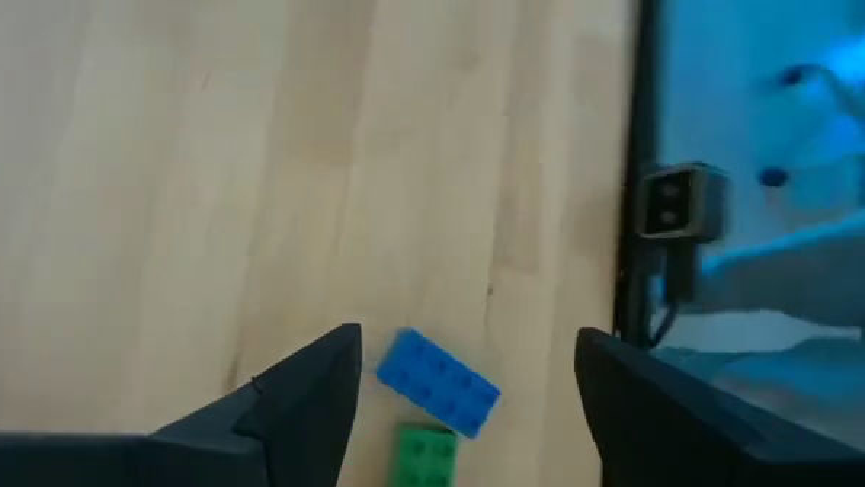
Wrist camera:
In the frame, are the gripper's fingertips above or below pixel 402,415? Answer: above
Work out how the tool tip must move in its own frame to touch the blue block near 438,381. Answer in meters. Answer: left 0.005, then down 0.097, then forward 0.133
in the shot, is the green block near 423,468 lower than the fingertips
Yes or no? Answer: yes
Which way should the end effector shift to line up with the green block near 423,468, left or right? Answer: left
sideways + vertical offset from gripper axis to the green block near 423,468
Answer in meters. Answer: left 0.013, then down 0.138
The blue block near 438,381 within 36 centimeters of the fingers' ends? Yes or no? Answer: yes
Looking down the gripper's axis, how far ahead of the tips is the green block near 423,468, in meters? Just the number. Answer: 0.108
